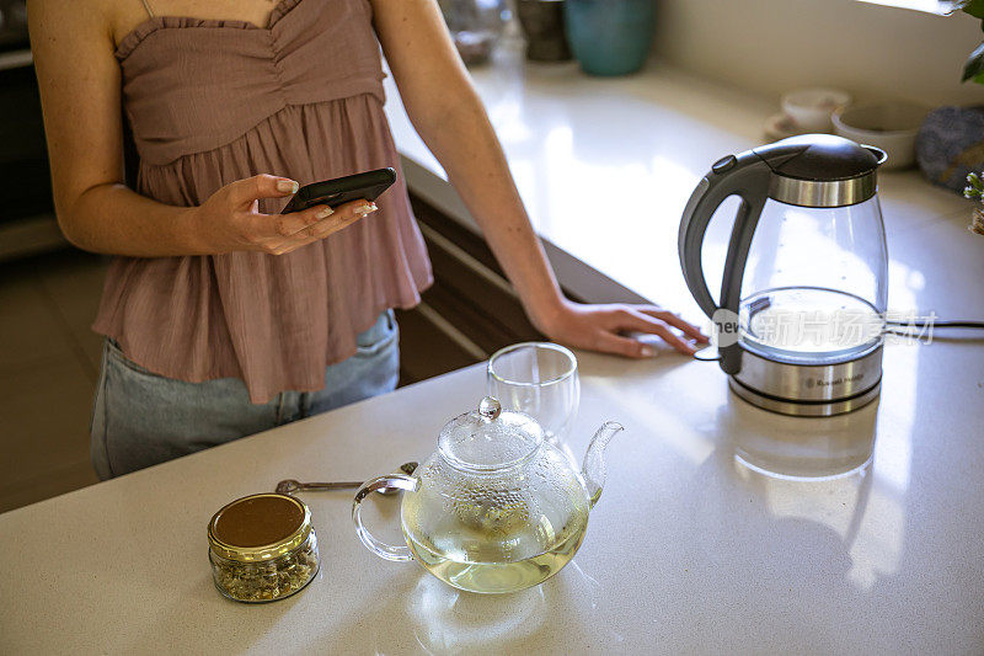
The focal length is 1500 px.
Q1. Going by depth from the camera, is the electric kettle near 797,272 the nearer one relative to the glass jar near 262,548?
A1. no

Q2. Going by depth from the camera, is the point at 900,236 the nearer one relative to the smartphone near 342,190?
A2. no

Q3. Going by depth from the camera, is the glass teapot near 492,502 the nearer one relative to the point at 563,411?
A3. yes

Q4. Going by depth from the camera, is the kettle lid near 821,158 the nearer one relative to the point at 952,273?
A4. yes

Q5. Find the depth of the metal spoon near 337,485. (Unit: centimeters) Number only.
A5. 128.2

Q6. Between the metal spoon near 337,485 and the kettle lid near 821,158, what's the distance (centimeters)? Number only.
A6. 50.1

